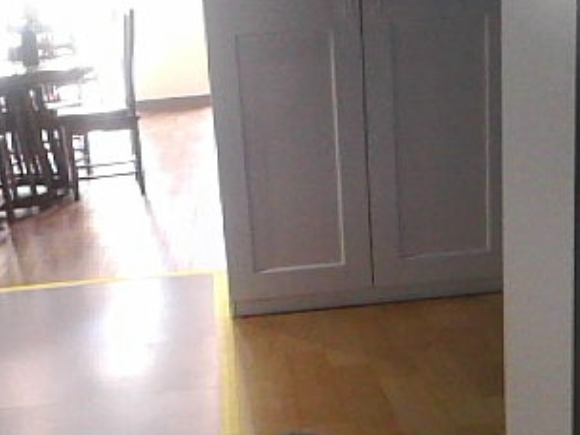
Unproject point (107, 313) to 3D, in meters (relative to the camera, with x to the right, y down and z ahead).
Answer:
(-0.647, 0.343, 3.324)

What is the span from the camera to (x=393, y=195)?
10.437 feet

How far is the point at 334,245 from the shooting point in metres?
3.218

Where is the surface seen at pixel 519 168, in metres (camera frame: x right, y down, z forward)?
(0.400, -0.084, 1.668)

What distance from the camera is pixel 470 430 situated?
2265 mm

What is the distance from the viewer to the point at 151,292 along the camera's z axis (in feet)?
11.590

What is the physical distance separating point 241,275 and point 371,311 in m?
0.458

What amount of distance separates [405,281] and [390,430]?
1.017 meters

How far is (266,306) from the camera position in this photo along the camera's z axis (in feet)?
10.625

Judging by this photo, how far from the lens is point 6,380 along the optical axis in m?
2.807

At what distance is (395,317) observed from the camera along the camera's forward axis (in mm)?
3084

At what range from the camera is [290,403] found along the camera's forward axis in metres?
2.481

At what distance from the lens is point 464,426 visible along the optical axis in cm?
227.9

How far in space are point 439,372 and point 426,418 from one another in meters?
0.286

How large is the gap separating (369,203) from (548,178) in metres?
1.657

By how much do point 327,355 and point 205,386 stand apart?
1.299ft

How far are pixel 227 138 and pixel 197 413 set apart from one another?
0.987 m

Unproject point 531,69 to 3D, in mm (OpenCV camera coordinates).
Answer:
(393, -240, 1572)
